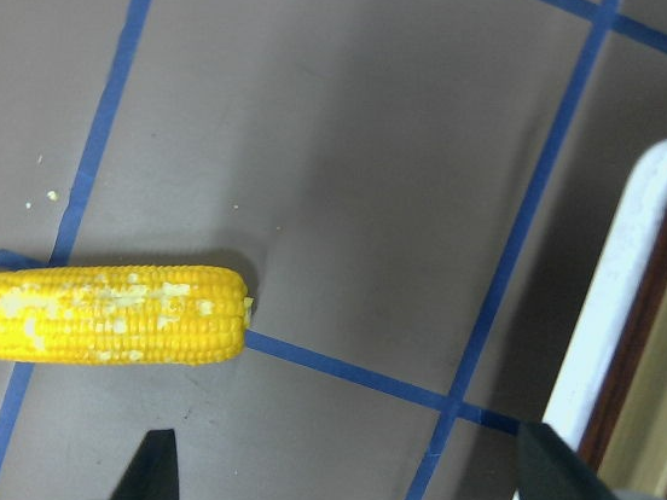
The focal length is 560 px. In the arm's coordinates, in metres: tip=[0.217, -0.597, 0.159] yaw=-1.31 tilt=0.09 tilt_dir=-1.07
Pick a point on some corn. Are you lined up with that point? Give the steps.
Corn: pixel (92, 314)
Going straight down, the gripper lands at: (299, 311)
Offset right in the picture ≈ -0.103 m
Offset up in the picture ≈ 0.014 m
Picture right, in the arm's axes = (cos(yaw), sin(yaw)) = (cos(-1.31), sin(-1.31)) = (0.258, -0.966)
Picture up, in the arm's axes = (-sin(yaw), cos(yaw)) = (0.966, 0.258)
Move = offset right · picture right + offset up · picture up = -0.103 · (0.258, -0.966) + 0.014 · (0.966, 0.258) = (-0.013, 0.103) m
New position = tip + move = (0.217, -0.597) + (-0.013, 0.103) = (0.204, -0.494) m
Distance to move = √((-0.013)² + 0.103²) = 0.104 m
Lined up (within 0.02 m)? 0.104 ≥ 0.02, so no
